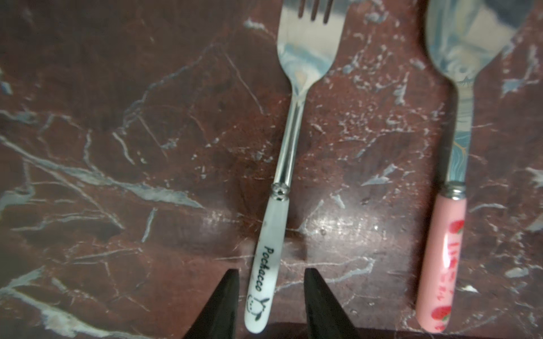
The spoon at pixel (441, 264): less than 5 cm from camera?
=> No
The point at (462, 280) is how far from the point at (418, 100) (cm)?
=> 10.6 cm
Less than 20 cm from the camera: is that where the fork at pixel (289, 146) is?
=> Yes
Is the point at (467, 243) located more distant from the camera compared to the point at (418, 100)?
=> Yes
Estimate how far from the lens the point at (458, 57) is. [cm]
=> 6.9 cm
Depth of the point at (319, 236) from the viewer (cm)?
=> 10.0 cm
